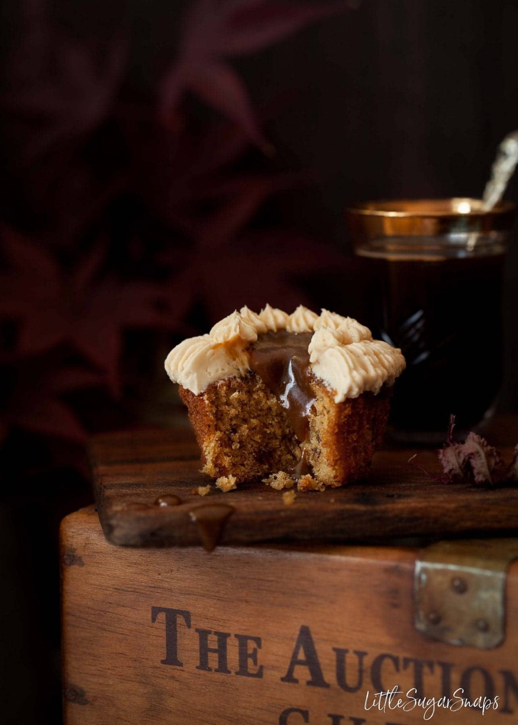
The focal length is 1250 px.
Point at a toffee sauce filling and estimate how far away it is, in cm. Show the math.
Location: (287, 380)
Edges: (275, 333), (309, 472)
Span in pixels = √((309 - 275)² + (472 - 333)²) = 143 px
Physical span ≈ 4.5 cm
Distance from the camera = focal length × physical span / span in pixels = 1250 × 4.5 / 143 = 39.3 cm
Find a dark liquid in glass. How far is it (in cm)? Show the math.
Location: (439, 326)
Edges: (430, 238), (443, 433)
Span in pixels = √((443 - 430)² + (433 - 238)²) = 195 px
Physical span ≈ 6.8 cm
Distance from the camera = focal length × physical span / span in pixels = 1250 × 6.8 / 195 = 43.6 cm
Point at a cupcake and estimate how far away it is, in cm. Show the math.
Location: (287, 396)
Edges: (181, 389), (387, 402)
Span in pixels = √((387 - 181)² + (402 - 389)²) = 206 px
Physical span ≈ 6.5 cm
Distance from the camera = focal length × physical span / span in pixels = 1250 × 6.5 / 206 = 39.4 cm
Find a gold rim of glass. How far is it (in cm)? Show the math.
Location: (429, 208)
Edges: (347, 210), (515, 206)
Span in pixels = √((515 - 347)² + (210 - 206)²) = 168 px
Physical span ≈ 6.3 cm
Distance from the camera = focal length × physical span / span in pixels = 1250 × 6.3 / 168 = 46.9 cm
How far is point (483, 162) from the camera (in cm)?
57.2
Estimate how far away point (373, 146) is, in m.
0.574
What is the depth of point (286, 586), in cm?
37.0
